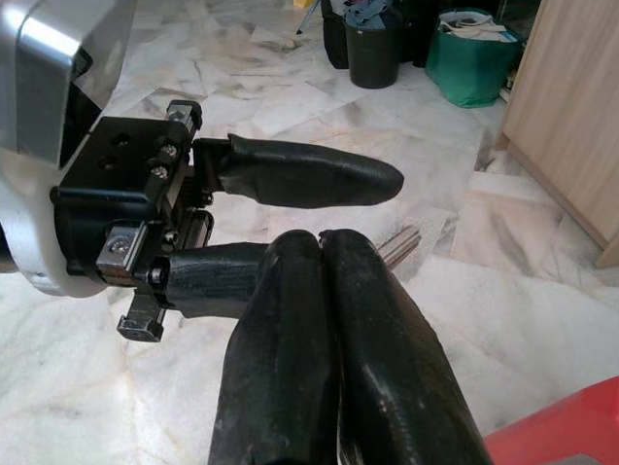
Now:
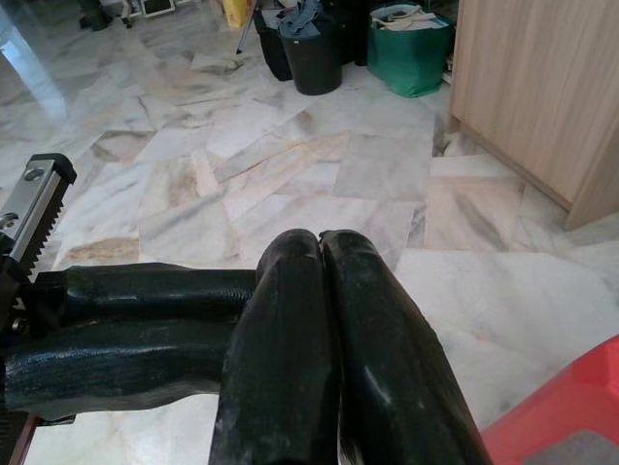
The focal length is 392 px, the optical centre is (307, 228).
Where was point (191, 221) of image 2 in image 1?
hidden
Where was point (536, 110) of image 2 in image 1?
[592, 142]
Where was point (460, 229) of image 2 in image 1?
[488, 246]
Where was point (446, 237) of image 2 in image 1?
[473, 251]
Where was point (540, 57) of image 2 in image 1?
[608, 89]
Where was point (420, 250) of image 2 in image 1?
[444, 259]
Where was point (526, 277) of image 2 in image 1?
[545, 305]
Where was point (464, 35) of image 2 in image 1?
[532, 54]
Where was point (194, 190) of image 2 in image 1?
hidden
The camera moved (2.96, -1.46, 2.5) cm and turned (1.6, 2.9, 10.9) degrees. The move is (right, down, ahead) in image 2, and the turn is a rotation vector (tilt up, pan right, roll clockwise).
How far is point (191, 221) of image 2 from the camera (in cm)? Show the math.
Match in image 1: hidden, so can't triangulate
Estimated depth: about 138.8 cm
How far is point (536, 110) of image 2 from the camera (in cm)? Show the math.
Match in image 1: (592, 142)
Lens distortion: small
Corrected for the turn = (592, 142) rotated by (-1.6, -2.9, -10.9) degrees = (542, 108)
Parallax in x = 542 - 536 = 6 px, too small to triangulate
Estimated depth: about 102.1 cm
